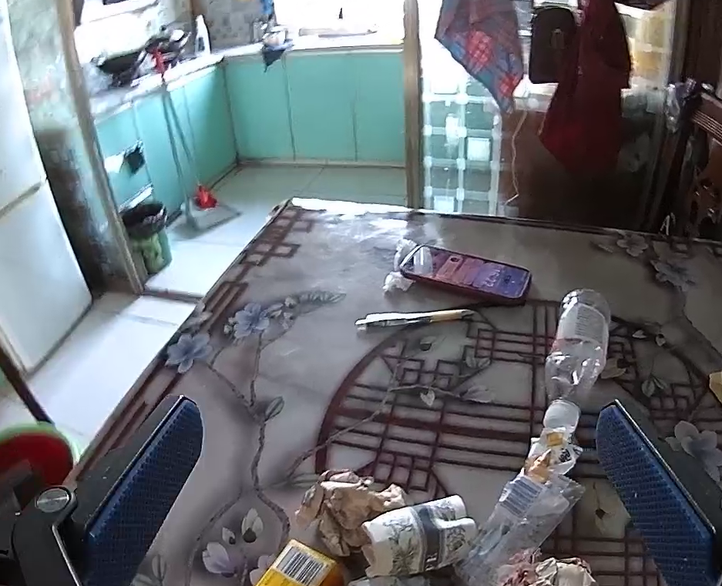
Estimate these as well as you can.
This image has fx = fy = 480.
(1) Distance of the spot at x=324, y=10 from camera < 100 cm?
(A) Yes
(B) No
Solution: (B)
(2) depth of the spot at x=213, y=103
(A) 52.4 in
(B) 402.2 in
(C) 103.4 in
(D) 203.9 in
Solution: (C)
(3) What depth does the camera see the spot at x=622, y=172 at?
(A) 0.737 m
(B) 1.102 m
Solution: (B)
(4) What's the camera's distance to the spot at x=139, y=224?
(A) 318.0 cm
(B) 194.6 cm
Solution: (B)
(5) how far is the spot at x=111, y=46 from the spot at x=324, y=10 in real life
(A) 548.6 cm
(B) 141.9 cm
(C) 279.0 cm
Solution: (B)
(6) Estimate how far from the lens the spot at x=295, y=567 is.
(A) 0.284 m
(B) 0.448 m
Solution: (A)
